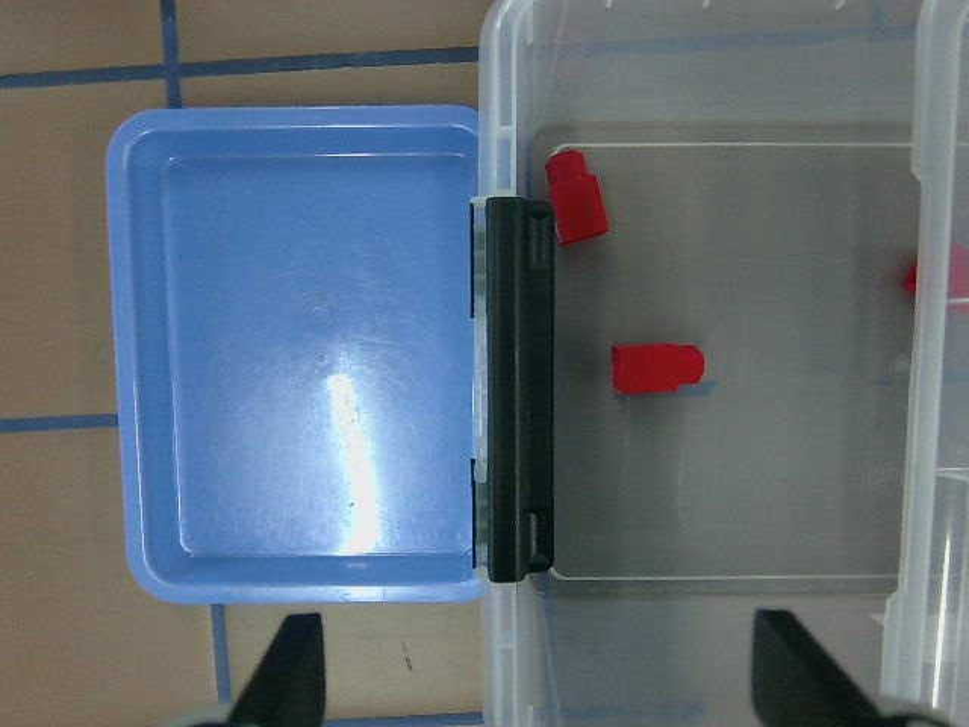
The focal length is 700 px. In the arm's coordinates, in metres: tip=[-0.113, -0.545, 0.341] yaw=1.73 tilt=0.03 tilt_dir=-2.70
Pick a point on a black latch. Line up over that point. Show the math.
Black latch: pixel (520, 246)
Where the gripper would land: (517, 461)
Gap right in the image ≈ 0.002 m
Gap up in the image ≈ 0.100 m
Image right, in the arm's axes = (cos(yaw), sin(yaw)) = (cos(1.73), sin(1.73)) = (-0.159, 0.987)
Image up, in the arm's axes = (-sin(yaw), cos(yaw)) = (-0.987, -0.159)
Move = gap right * image right + gap up * image up = 0.002 * (-0.159, 0.987) + 0.100 * (-0.987, -0.159) = (-0.099, -0.014) m
Target = tip + move = (-0.113, -0.545) + (-0.099, -0.014) = (-0.212, -0.559) m
Distance to move = sqrt((-0.099)^2 + (-0.014)^2) = 0.100 m
Lined up before the move (within 0.02 m)? 0.100 >= 0.02, so no
